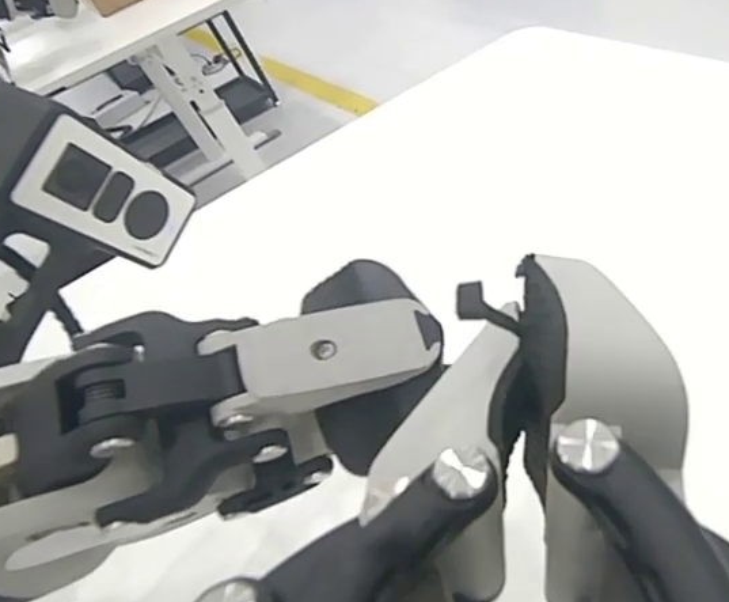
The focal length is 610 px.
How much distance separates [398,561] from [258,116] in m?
2.62

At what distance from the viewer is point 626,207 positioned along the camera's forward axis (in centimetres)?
38.2

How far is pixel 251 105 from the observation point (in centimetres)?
255.2

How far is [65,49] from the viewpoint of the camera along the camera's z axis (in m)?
1.58

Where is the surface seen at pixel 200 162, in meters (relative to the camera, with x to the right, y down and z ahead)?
(-0.493, -0.464, 2.317)

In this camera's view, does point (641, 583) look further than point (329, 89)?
No

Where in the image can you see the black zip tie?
[473,296]

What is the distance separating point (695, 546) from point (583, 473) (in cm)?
1.8

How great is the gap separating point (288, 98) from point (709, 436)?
97.73 inches

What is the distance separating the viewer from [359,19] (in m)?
2.85

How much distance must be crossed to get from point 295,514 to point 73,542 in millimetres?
180

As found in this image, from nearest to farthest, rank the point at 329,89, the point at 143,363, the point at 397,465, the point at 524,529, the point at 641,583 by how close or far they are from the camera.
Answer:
the point at 641,583
the point at 397,465
the point at 143,363
the point at 524,529
the point at 329,89

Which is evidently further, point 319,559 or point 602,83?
point 602,83

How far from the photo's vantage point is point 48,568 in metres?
0.18

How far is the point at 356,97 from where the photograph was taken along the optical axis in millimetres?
2328

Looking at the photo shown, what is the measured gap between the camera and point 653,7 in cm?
183.2

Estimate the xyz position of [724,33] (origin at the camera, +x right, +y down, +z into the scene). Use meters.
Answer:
(1.053, -0.808, 1.560)

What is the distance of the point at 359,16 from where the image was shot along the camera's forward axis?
2866mm
